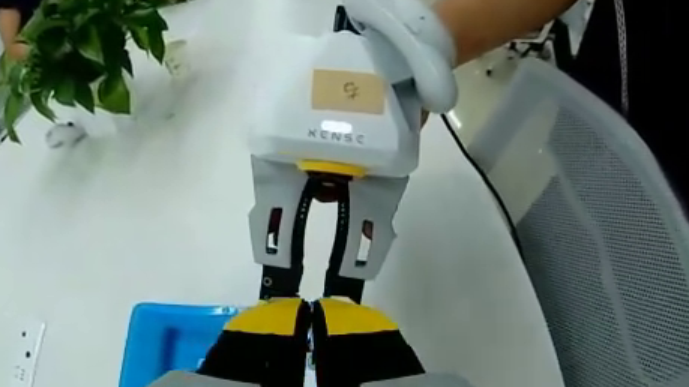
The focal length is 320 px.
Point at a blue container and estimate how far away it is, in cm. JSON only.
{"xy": [170, 338], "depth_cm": 25.4}
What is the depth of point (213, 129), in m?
0.52
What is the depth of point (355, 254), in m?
0.17
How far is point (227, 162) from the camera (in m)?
0.45
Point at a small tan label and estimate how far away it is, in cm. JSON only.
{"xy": [339, 90], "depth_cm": 10.7}
